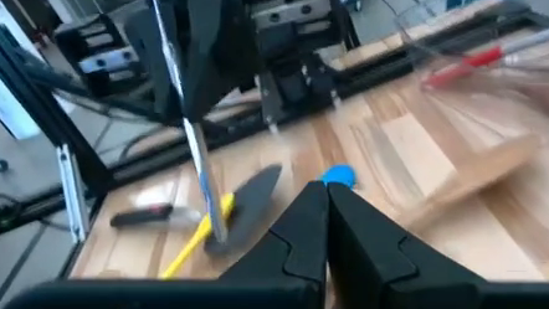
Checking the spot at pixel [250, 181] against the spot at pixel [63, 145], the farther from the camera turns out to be the spot at pixel [63, 145].
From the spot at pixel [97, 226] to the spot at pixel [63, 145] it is 14 centimetres.
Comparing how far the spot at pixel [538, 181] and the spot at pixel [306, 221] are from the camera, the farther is the spot at pixel [538, 181].
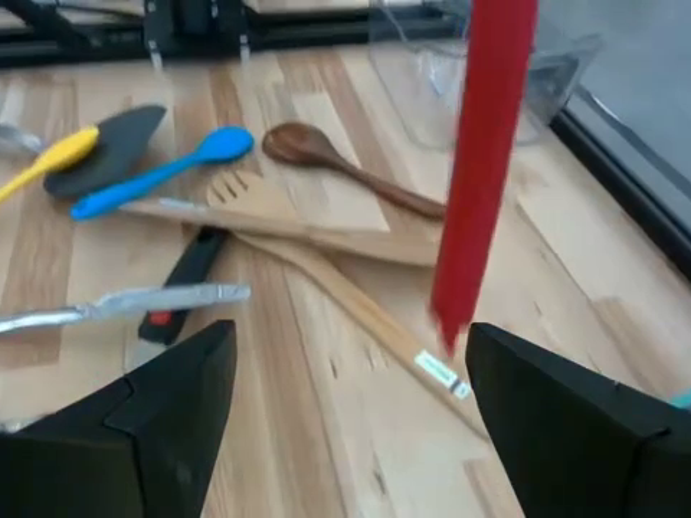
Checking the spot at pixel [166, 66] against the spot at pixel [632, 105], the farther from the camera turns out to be the spot at pixel [632, 105].
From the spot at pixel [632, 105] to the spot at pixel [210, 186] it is 253 centimetres.
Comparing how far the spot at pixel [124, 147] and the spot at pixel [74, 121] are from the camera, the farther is the spot at pixel [74, 121].
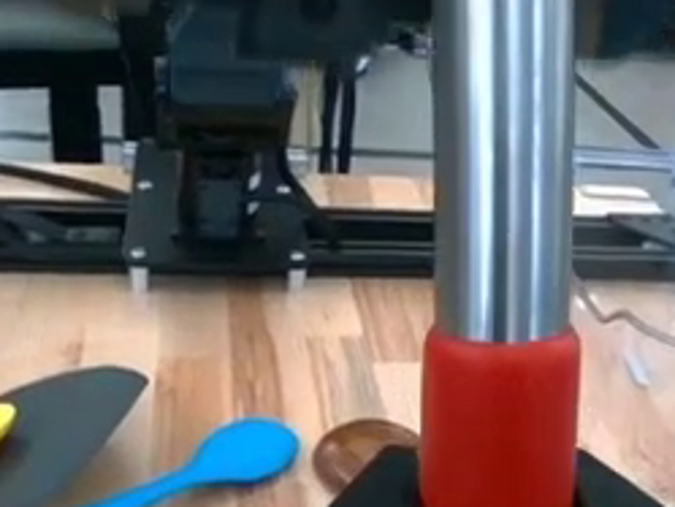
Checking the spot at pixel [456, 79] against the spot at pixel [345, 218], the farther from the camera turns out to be the spot at pixel [345, 218].
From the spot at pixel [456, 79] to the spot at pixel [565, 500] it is 4 centimetres.
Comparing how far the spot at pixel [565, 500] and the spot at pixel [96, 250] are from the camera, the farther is the spot at pixel [96, 250].
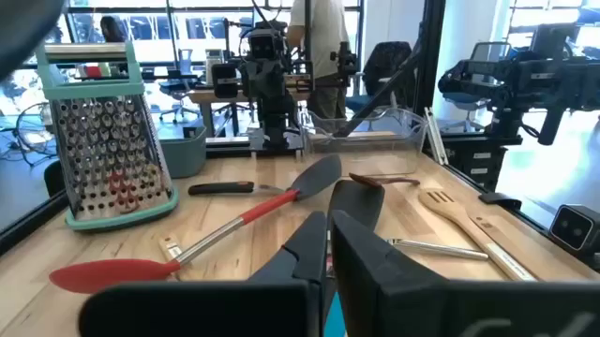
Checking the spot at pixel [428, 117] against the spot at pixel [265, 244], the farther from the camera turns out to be the spot at pixel [428, 117].
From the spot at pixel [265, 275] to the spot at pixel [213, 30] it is 476 centimetres.
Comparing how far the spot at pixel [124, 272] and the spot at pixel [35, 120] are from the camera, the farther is the spot at pixel [35, 120].
